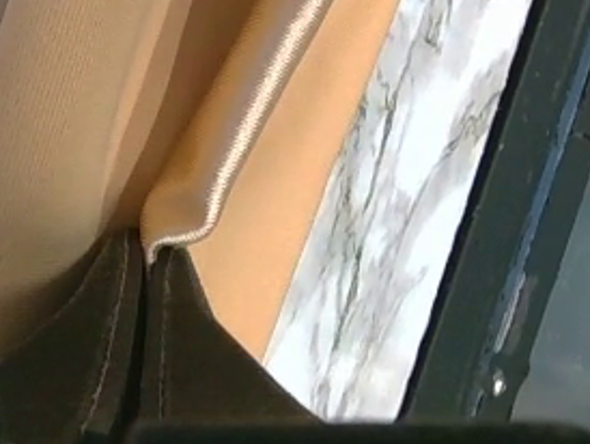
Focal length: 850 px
<question>Need depth of the point at (x=214, y=158) from the camera. Report lengths in centimetres.</question>
<answer>About 13.7 cm</answer>
<question>depth of the point at (x=158, y=132)
Report lengths in centimetres.</question>
<answer>About 14.0 cm</answer>
<question>camera to the point at (x=408, y=266) longer than camera to the point at (x=110, y=190)?</question>
<answer>Yes</answer>
<question>From where this photo was taken, how far away is the point at (x=444, y=26), in centimetres?</question>
<answer>About 24.6 cm</answer>
<question>What's the distance to the point at (x=520, y=18) from the camera position, in centimetres?</question>
<answer>About 29.4 cm</answer>
<question>Looking at this photo, what's the depth of the point at (x=395, y=67), in centimetres?</question>
<answer>About 22.7 cm</answer>
<question>Checking: how far is the point at (x=520, y=18) from the point at (x=408, y=266), in centimetres?</question>
<answer>About 9.5 cm</answer>
